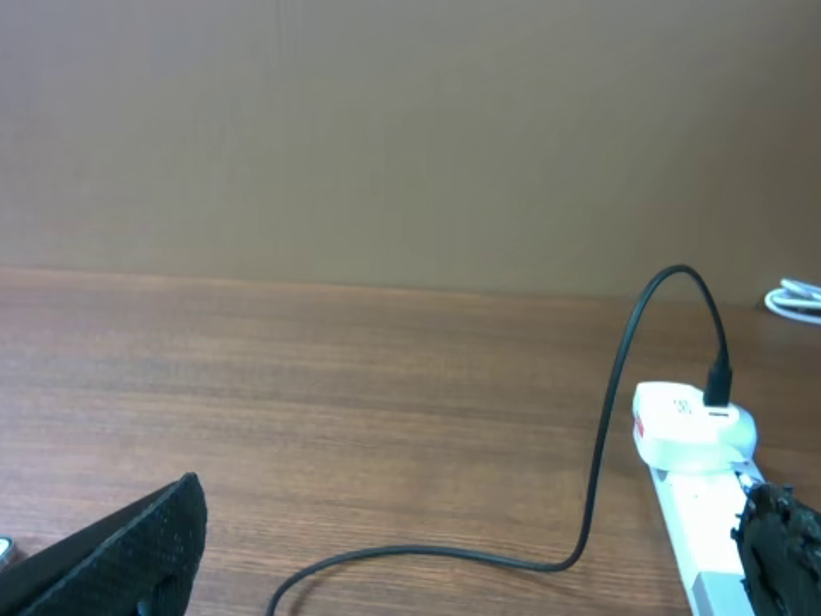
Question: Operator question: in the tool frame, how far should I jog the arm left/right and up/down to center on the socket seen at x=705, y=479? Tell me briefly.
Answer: Move 14.1 centimetres to the right and 16.5 centimetres down.

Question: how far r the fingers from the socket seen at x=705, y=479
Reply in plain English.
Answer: Distance from the fingertips to the socket seen at x=705, y=479: 29.0 centimetres.

